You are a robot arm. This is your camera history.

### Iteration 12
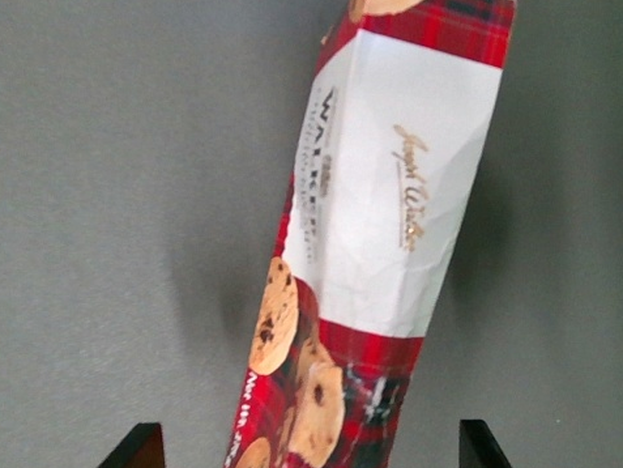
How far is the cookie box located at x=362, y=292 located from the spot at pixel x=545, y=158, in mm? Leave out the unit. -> 141
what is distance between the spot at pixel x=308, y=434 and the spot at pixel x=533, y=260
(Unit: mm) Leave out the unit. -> 143
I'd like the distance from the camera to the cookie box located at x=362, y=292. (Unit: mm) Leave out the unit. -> 124
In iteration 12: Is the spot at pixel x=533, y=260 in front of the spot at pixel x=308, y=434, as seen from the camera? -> no

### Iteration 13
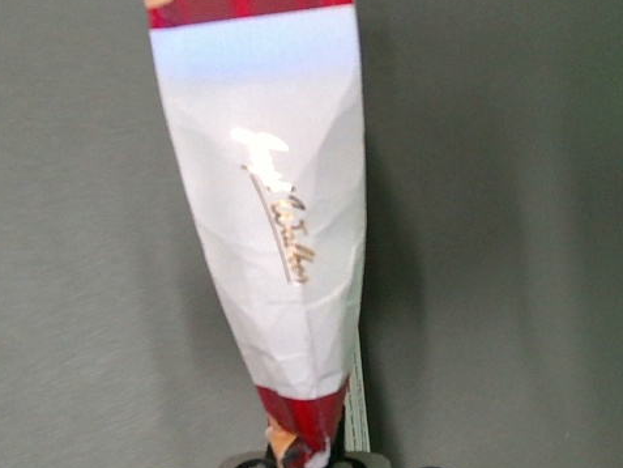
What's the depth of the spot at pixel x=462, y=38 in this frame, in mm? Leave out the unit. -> 206
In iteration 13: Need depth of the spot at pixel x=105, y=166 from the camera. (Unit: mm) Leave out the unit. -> 192
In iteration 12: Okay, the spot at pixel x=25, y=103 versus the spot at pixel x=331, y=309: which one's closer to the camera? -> spot at pixel x=331, y=309
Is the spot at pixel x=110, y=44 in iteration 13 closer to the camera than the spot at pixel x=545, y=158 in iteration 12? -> yes
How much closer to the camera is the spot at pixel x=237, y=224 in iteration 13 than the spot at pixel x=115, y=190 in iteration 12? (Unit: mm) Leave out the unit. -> 120
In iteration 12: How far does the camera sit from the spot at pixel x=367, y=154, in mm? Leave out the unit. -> 125
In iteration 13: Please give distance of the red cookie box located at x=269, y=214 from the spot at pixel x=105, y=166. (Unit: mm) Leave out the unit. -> 129
